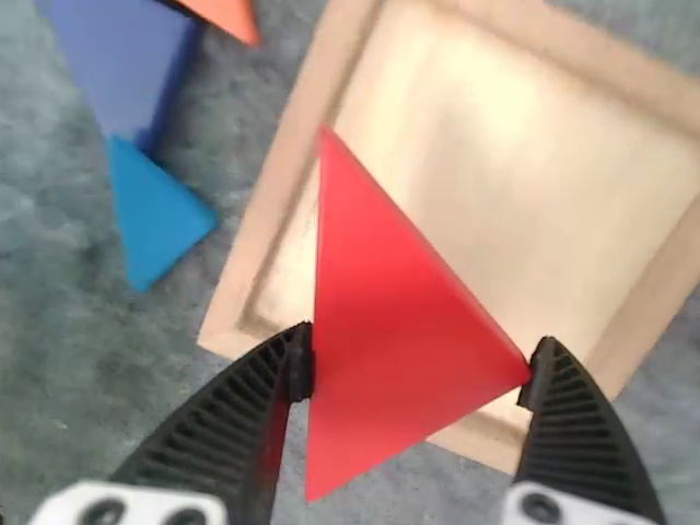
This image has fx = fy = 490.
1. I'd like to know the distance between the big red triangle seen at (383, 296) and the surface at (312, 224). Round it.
5 centimeters.
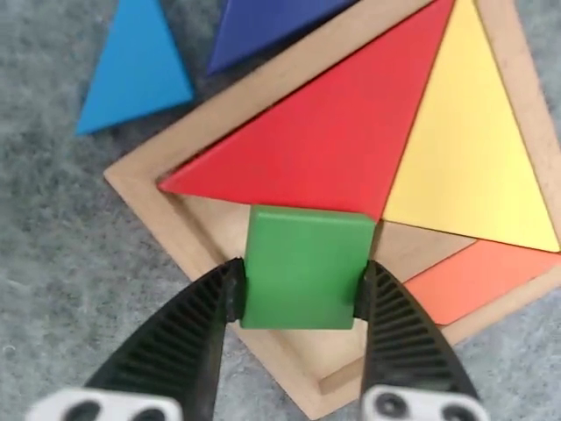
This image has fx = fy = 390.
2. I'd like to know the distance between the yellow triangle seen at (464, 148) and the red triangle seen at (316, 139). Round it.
5 centimeters.
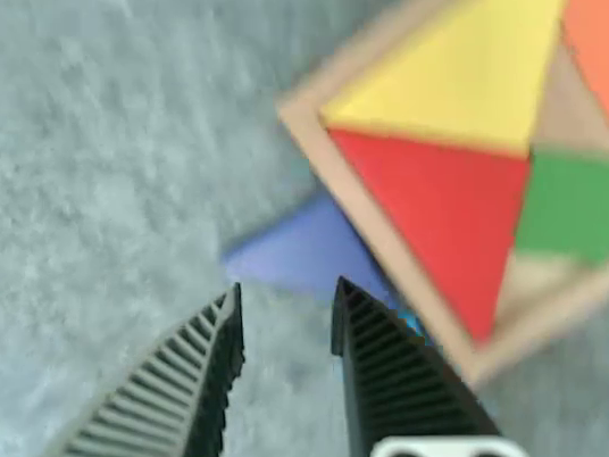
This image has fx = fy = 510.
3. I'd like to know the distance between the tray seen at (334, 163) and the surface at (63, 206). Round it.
10 centimeters.
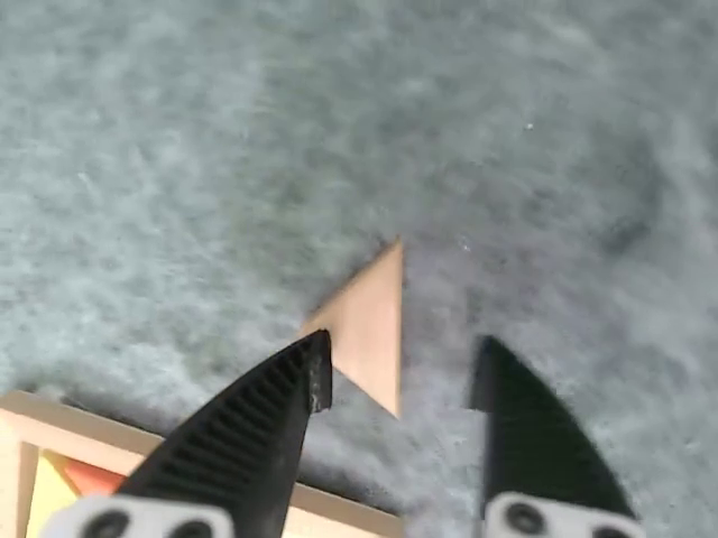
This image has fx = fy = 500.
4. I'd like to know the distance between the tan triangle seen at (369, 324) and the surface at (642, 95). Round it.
8 centimeters.
